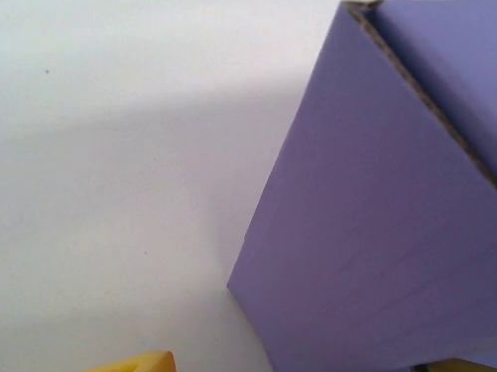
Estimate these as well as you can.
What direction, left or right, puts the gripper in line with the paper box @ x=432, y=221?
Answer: I'd say right.
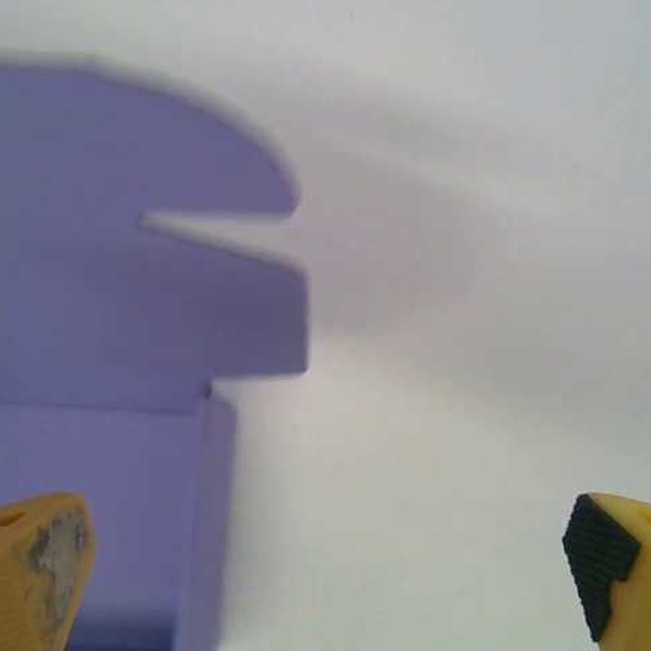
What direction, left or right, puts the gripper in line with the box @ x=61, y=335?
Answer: I'd say left.
